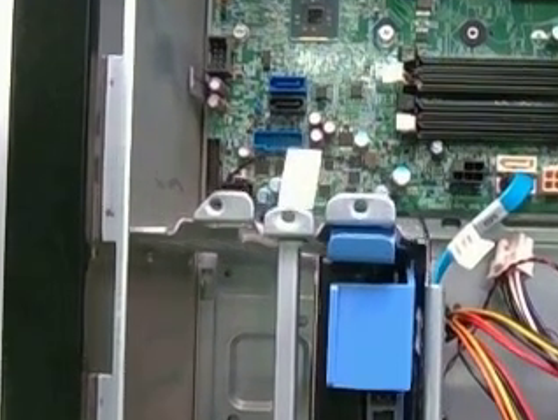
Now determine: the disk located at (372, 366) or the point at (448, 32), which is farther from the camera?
point at (448, 32)
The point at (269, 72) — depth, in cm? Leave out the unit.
32.3
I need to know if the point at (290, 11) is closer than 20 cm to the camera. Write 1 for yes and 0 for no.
0
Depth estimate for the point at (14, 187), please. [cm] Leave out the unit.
16.8
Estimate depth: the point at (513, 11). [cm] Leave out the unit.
30.9
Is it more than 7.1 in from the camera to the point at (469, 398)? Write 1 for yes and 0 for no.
1
